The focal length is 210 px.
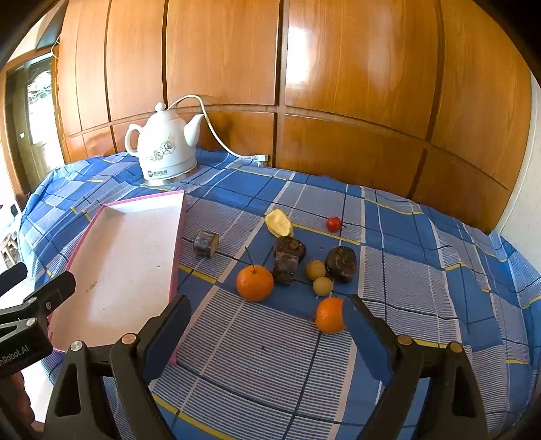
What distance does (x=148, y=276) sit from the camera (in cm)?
23.8

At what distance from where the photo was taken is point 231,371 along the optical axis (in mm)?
164

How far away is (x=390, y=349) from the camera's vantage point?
6.1 cm

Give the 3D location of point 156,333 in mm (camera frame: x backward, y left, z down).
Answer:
(-72, 46, 41)

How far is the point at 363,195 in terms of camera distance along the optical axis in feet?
1.404

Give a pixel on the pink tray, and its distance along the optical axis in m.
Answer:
[177,250], 0.255 m

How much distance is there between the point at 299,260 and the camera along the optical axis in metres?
0.275

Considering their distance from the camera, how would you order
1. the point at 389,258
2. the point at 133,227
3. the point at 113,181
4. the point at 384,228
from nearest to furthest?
the point at 389,258
the point at 133,227
the point at 384,228
the point at 113,181

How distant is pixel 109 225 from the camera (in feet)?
1.033

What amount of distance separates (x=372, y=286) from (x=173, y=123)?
1.648ft

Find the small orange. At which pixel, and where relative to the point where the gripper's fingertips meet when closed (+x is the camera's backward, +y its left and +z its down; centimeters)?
[330,315], offset (-5.7, -6.1, 4.1)

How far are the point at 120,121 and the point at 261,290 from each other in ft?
2.928

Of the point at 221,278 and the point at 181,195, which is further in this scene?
the point at 181,195

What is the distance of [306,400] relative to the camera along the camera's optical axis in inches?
5.67

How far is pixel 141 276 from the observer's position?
0.238 m

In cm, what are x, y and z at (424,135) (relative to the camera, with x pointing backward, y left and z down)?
(-34.7, -38.3, -24.4)

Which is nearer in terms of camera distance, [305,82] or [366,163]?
[305,82]

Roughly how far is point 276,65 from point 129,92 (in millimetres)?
570

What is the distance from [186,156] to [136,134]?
43.0 cm
